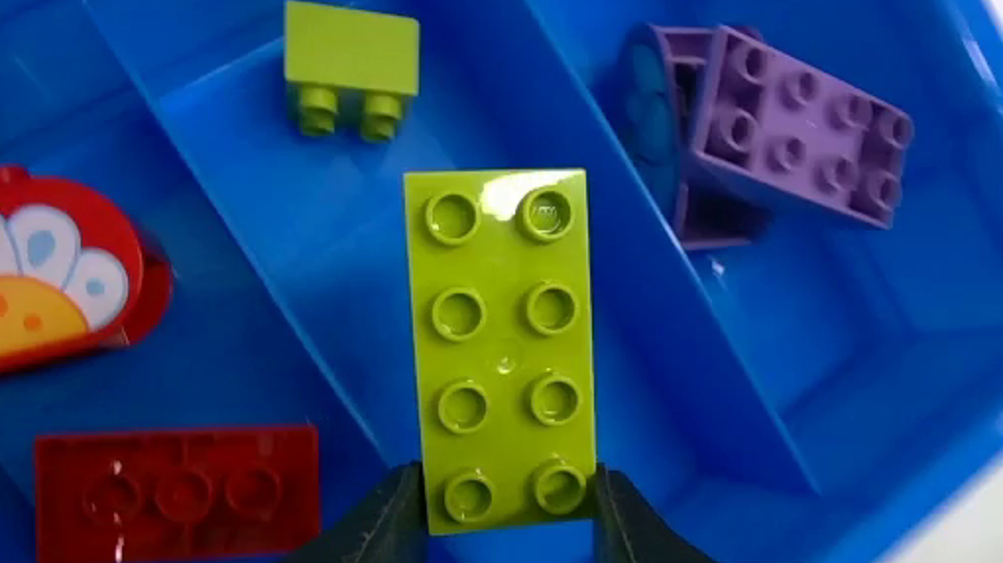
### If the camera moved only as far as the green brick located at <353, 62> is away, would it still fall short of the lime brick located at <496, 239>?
no

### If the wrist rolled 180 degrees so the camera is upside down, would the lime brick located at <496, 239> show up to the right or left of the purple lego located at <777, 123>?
right

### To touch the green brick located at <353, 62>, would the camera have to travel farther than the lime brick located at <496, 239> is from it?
yes

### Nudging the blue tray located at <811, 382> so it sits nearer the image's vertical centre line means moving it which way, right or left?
left

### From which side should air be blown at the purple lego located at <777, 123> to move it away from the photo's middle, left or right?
left

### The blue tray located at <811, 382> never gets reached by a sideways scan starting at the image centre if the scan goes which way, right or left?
left

